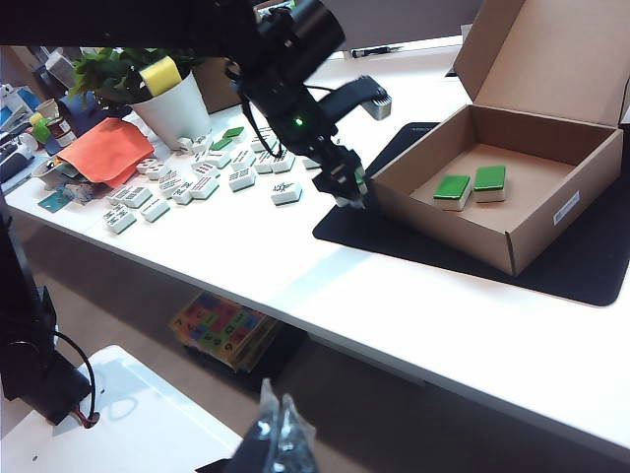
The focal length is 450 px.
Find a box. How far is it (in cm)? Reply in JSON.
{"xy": [543, 64], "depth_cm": 55.9}
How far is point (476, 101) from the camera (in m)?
0.617
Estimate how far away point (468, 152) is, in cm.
63.4
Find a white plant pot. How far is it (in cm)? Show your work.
Location: (175, 113)
Edge pixels: (150, 129), (202, 101)
Apparent size = √((202 - 150)² + (129 - 101)²) = 59 px
Real size ≈ 13.4 cm
Depth = focal length × real size / apparent size = 450 × 13.4 / 59 = 102.2 cm
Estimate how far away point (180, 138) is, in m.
1.050
